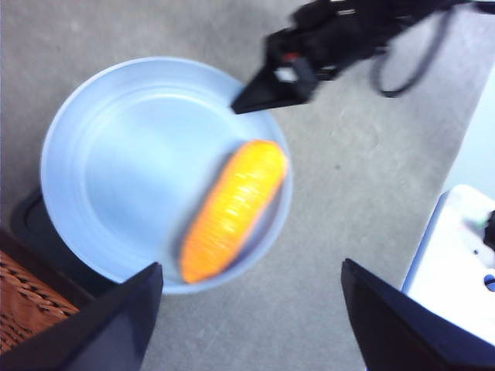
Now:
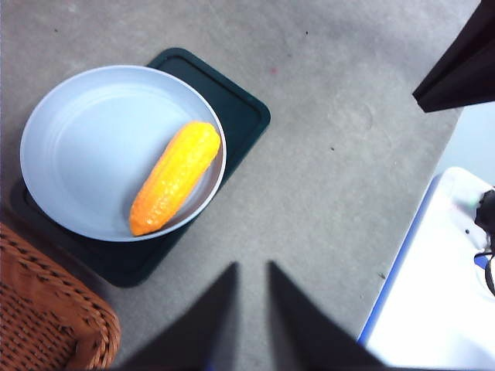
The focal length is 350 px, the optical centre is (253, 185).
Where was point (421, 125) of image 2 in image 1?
[427, 142]
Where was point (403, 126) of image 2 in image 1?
[409, 143]
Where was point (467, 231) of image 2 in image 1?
[476, 251]
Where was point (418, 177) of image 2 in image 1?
[425, 196]
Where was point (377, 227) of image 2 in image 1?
[385, 248]
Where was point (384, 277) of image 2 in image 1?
hidden
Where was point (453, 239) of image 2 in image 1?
[462, 261]
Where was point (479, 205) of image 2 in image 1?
[487, 224]
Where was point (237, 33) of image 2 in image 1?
[240, 51]
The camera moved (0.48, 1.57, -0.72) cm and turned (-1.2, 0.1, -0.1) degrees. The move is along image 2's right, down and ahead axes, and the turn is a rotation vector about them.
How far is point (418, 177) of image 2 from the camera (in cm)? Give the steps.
In image 1: (425, 196)
Lens distortion: small
With the camera's turn undone = (425, 196) rotated by (1.2, -0.1, 0.1) degrees = (424, 189)
Disparity in y = 189 − 177 = 12 px
Pixels from centre = 189 − 185 = 4 px
Depth = (focal length × move down − pixels from centre × move ahead) / disparity = (350 × 1.57 − 4 × (-0.72)) / 12 = (549.5 − (-2.88)) / 12 = 552.38 / 12 = 46.0 cm
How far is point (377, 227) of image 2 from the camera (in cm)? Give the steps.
In image 1: (385, 248)
Lens distortion: small
With the camera's turn undone = (385, 248) rotated by (1.2, -0.1, 0.1) degrees = (384, 241)
Disparity in y = 241 − 227 = 14 px
Pixels from centre = 241 − 185 = 56 px
Depth = (focal length × move down − pixels from centre × move ahead) / disparity = (350 × 1.57 − 56 × (-0.72)) / 14 = (549.5 − (-40.32)) / 14 = 589.82 / 14 = 42.1 cm
